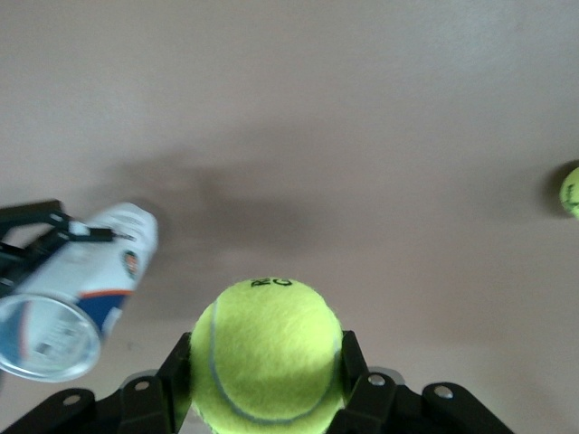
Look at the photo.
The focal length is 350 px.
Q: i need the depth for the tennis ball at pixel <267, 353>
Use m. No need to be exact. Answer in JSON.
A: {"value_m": 0.13}
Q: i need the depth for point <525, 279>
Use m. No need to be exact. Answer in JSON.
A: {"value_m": 0.45}
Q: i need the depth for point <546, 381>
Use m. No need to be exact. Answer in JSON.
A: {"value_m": 0.49}
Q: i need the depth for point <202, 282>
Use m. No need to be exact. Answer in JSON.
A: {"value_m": 0.52}
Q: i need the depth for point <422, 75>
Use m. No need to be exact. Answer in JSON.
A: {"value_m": 0.38}
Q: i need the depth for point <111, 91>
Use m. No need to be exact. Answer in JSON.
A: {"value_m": 0.43}
